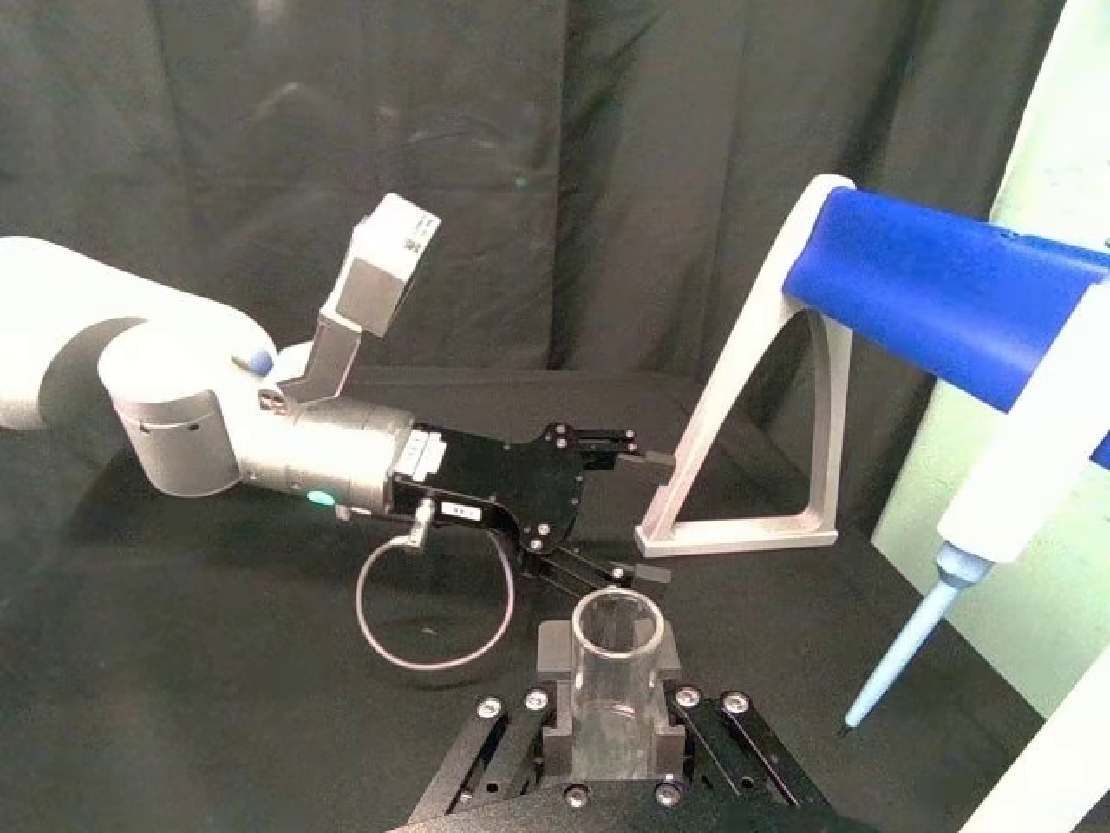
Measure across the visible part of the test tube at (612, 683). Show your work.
Actual size: about 1.6 cm
Opposite edges: (573, 683), (656, 683)
Apparent size = 656 - 573 = 83 px
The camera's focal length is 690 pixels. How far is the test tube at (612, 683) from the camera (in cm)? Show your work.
Depth = focal length * actual size / apparent size = 690 * 1.6 / 83 = 13.3 cm
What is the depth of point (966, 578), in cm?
26.2
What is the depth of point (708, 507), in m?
0.59
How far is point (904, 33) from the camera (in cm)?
69.1
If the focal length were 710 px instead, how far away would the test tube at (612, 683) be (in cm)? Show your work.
Depth = focal length * actual size / apparent size = 710 * 1.6 / 83 = 13.7 cm
